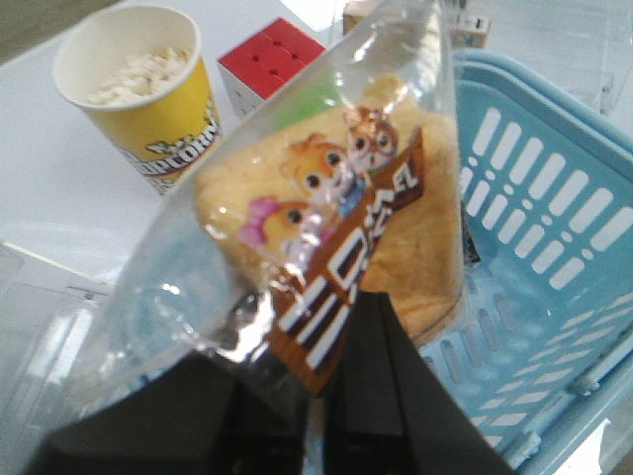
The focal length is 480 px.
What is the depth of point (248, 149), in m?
0.106
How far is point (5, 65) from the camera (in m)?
0.658
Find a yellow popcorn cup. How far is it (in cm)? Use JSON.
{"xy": [161, 131], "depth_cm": 40.8}
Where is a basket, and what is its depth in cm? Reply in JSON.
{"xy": [524, 398], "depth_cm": 29.3}
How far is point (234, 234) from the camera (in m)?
0.094
